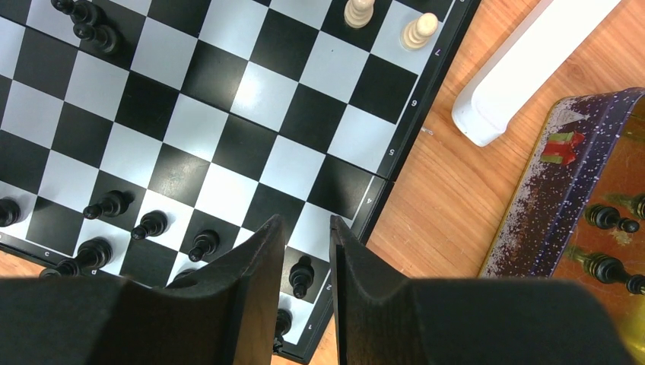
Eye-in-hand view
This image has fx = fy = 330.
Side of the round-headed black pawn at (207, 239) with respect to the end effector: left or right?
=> For the round-headed black pawn at (207, 239), it's left.
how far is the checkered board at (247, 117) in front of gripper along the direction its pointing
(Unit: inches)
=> Around 2.9 inches to go.
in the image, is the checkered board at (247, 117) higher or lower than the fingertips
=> In the image, the checkered board at (247, 117) appears higher than the fingertips.
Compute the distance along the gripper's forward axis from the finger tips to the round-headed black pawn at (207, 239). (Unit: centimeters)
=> 2.1 centimeters ahead.
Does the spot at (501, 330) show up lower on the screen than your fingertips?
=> Yes.
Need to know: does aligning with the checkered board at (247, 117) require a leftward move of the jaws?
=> Yes.
